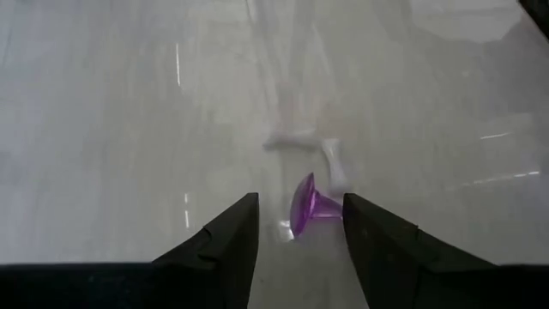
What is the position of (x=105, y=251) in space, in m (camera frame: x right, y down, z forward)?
(-0.065, 0.036, 0.105)

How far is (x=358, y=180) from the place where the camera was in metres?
0.120

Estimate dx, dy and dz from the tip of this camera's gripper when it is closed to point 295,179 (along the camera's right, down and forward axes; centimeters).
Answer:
(-0.2, -0.9, 0.9)

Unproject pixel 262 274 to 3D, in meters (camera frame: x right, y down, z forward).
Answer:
(-0.006, 0.044, 0.104)

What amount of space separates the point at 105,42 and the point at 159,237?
10.7cm

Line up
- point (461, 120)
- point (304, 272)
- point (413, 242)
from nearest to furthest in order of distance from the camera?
point (413, 242) < point (304, 272) < point (461, 120)

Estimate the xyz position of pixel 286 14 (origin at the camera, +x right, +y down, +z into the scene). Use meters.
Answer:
(0.005, -0.081, 0.156)

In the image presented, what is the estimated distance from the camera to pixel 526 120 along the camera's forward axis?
0.136 m

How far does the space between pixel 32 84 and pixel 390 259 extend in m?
0.169

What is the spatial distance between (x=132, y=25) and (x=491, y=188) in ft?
0.638

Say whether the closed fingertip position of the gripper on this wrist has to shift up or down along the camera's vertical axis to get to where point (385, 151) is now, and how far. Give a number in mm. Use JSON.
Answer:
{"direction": "up", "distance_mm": 22}

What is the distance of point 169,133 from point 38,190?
5.6 centimetres

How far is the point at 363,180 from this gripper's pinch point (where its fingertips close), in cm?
3.1

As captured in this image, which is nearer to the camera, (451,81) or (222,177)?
(222,177)

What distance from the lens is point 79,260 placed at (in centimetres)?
10.3

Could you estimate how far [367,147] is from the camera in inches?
4.98

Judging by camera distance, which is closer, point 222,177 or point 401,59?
point 222,177

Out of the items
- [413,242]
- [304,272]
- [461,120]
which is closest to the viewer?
[413,242]

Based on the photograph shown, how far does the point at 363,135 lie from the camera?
0.422ft

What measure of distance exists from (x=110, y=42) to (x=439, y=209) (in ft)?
0.584

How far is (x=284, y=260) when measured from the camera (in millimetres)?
106

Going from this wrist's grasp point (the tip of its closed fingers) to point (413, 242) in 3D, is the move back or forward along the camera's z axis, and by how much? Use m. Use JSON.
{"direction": "back", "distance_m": 0.042}

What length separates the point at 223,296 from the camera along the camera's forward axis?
0.060 meters

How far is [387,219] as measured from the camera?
0.268 ft

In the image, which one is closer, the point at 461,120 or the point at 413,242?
the point at 413,242

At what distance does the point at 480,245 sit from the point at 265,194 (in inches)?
3.56

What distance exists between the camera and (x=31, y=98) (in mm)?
128
